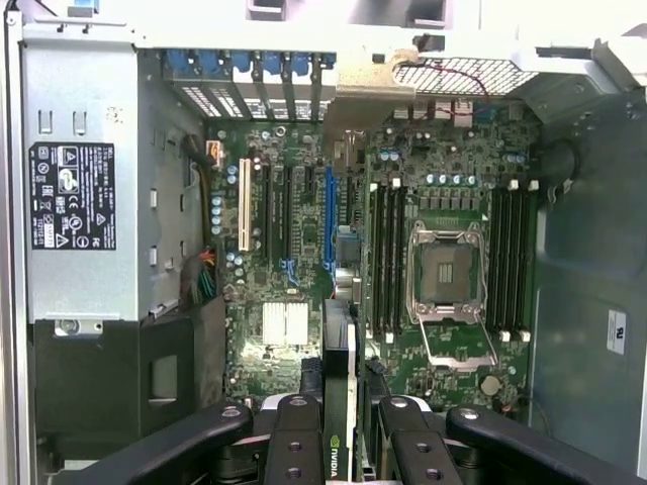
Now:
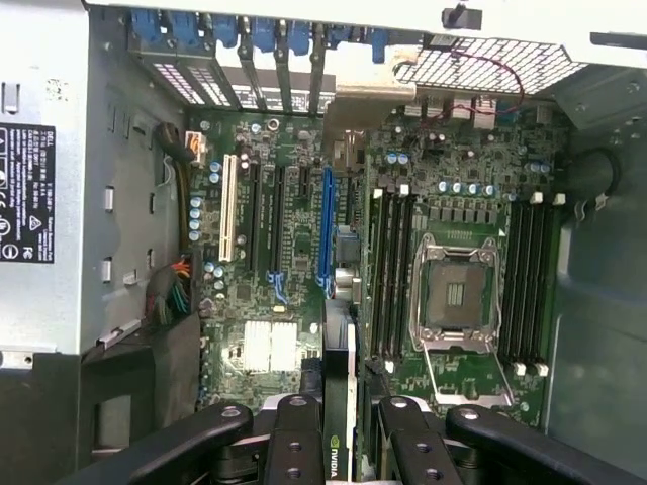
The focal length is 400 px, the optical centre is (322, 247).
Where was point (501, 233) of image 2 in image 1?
[484, 218]
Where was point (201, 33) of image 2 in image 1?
[221, 62]
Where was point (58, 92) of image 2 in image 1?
[115, 116]
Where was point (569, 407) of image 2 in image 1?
[549, 367]
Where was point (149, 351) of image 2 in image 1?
[189, 320]
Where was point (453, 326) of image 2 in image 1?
[445, 301]
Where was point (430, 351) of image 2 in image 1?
[425, 323]
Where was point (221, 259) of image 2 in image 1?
[240, 249]
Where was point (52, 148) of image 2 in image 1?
[112, 160]
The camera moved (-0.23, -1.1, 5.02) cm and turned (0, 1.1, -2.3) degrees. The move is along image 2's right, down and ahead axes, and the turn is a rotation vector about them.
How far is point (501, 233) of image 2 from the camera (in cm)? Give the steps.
Same point in image 1: (484, 218)
Lens distortion: small
With the camera's turn undone = (484, 218) rotated by (0, -1.1, 2.3) degrees = (476, 225)
Shift in x = 476 − 501 = -25 px
Pixels from centre = 476 − 322 = 154 px
Depth = (focal length × move right − pixels from centre × move ahead) / shift = (400 × (-0.23) − 154 × 5.02) / (-25) = (-92 − 773.08) / (-25) = -865.08 / (-25) = 34.6 cm
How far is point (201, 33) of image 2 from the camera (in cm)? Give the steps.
Same point in image 1: (221, 62)
Lens distortion: small
With the camera's turn undone = (221, 62) rotated by (0, -1.1, 2.3) degrees = (220, 57)
Shift in y = 57 − 33 = 24 px
Pixels from centre = 57 − 247 = -190 px
Depth = (focal length × move down − pixels from centre × move ahead) / shift = (400 × (-1.1) − (-190) × 5.02) / 24 = (-440 − (-953.8)) / 24 = 513.8 / 24 = 21.4 cm
